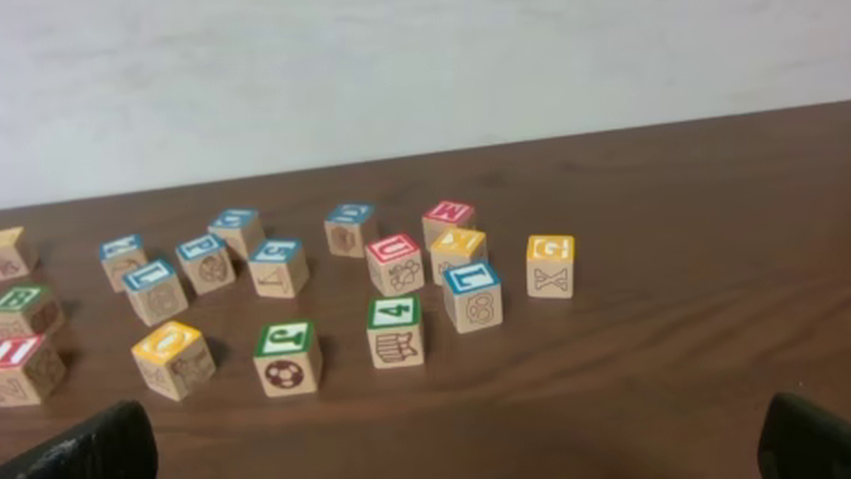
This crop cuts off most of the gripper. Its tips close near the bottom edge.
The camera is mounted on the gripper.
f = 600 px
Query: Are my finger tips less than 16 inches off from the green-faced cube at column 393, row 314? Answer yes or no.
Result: yes
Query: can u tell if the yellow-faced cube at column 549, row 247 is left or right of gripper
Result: right
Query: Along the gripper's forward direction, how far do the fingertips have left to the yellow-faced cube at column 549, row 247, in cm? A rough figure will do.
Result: 29 centimetres
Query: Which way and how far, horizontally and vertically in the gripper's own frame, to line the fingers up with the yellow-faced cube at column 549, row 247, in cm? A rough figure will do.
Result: 7 centimetres to the right, 10 centimetres down
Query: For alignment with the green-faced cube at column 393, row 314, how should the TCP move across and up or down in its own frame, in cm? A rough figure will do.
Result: 3 centimetres to the left, 11 centimetres down
